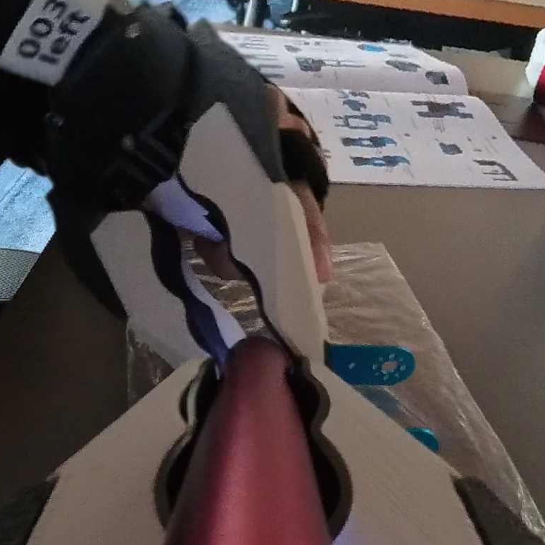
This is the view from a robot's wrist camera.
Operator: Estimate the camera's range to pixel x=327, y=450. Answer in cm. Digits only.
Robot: 9.6
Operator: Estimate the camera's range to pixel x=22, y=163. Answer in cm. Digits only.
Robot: 41.2
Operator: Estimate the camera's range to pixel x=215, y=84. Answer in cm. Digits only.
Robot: 21.0
